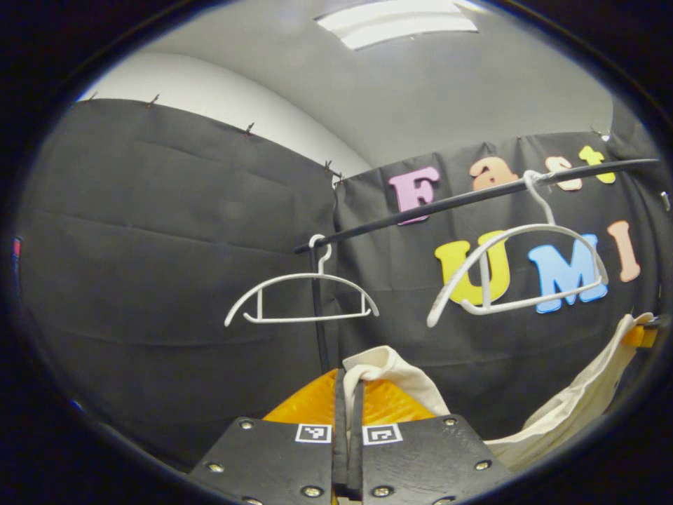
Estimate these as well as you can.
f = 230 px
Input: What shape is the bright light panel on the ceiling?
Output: It is roughly rectangular, with its edges curved by the lens.
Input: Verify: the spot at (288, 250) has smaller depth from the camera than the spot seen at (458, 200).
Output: No.
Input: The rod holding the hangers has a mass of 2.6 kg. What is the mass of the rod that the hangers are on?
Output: 2.6 kg
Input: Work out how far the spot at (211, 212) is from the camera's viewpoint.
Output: Approx. 0.83 meters.
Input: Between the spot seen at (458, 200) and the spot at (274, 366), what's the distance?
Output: Approx. 0.93 meters.
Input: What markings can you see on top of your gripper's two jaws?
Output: Each one has a small square black-and-white fiducial marker on it.
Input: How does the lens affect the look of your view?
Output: It gives a wide fisheye view with bent lines and dark, blacked-out corners.
